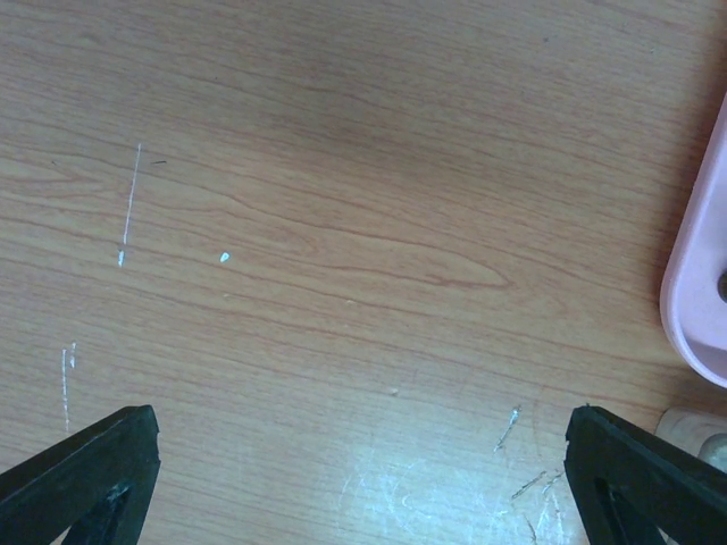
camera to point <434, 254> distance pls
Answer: Point <434, 254> sits about 0.166 m away.
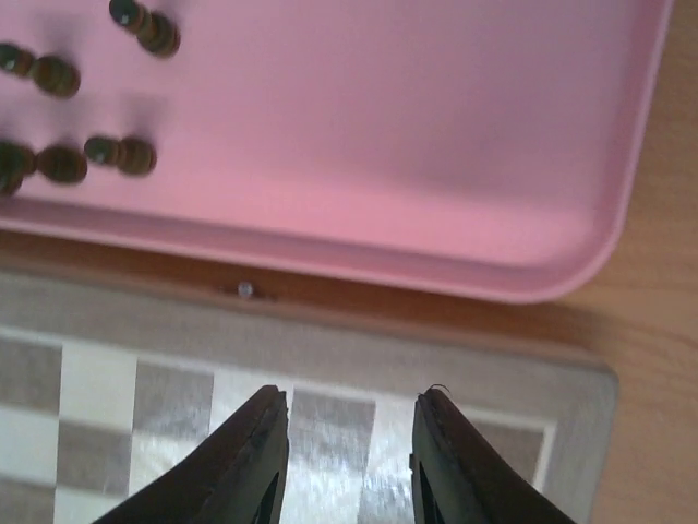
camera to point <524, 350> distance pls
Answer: Point <524, 350> sits about 0.155 m away.
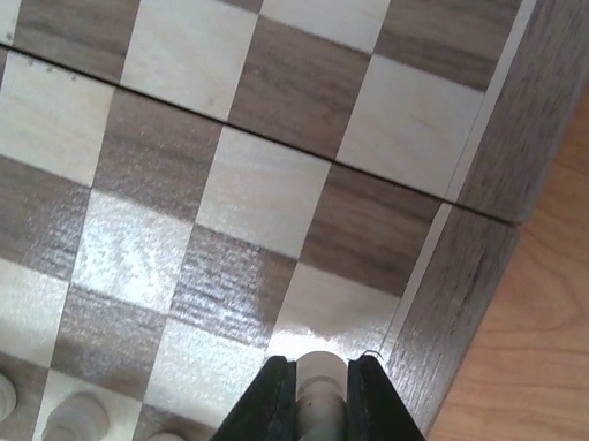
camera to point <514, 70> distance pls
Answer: Point <514, 70> sits about 0.112 m away.
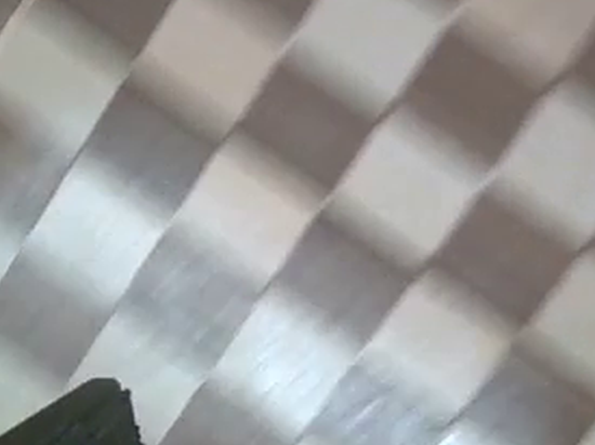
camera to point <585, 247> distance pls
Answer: Point <585, 247> sits about 0.211 m away.
